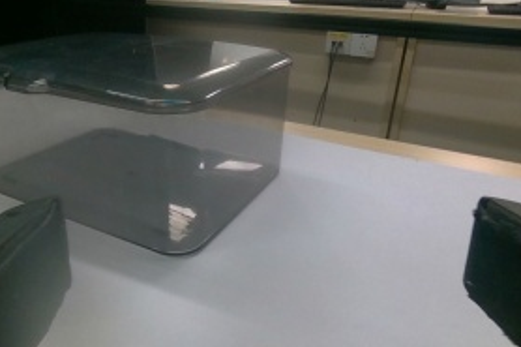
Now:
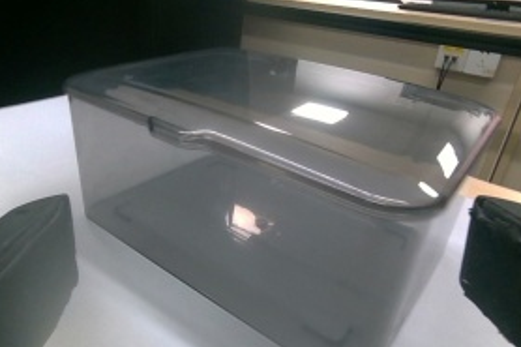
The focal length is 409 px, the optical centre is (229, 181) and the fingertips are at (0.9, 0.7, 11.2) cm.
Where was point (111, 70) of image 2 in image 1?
out of view
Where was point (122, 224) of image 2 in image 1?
[10, 184]
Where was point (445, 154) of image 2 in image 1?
[217, 70]
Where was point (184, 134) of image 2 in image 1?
[31, 85]
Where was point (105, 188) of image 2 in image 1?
out of view
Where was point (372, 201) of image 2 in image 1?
[147, 105]
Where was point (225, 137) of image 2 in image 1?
[60, 81]
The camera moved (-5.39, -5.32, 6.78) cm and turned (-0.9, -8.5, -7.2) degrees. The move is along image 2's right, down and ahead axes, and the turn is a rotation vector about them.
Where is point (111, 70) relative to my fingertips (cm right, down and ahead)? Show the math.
Match in image 1: out of view, so can't triangulate
Depth: about 27.6 cm
Right of the camera = (x - centre x) * depth / focal length = (111 - 229) * 27.6 / 409 = -8.0 cm
Down from the camera = (y - centre y) * depth / focal length = (70 - 181) * 27.6 / 409 = -7.5 cm
Offset = (right, down, depth) - fingertips = (-8.0, -7.5, 27.6) - (0.9, 0.7, 11.2) = (-8.9, -8.2, 16.4) cm
Between the fingers? no
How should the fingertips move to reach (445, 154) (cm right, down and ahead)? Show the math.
Match in image 1: (217, 70)
Lens distortion: small
Without the rotation = (217, 70) rotated by (0.9, 8.5, 7.2) degrees = (293, 65)
Shift in x = 293 - 445 = -152 px
Pixels from centre = 293 - 229 = 64 px
Depth = (focal length * move right - pixels from centre * move ahead) / shift = (409 * (-5.39) - 64 * 6.78) / (-152) = (-2204.51 - 433.92) / (-152) = -2638.43 / (-152) = 17.4 cm
Right of the camera = (x - centre x) * depth / focal length = (445 - 229) * 17.4 / 409 = 9.2 cm
Down from the camera = (y - centre y) * depth / focal length = (154 - 181) * 17.4 / 409 = -1.1 cm
Offset = (right, down, depth) - fingertips = (9.2, -1.1, 17.4) - (0.9, 0.7, 11.2) = (8.3, -1.8, 6.2) cm
Between the fingers? no
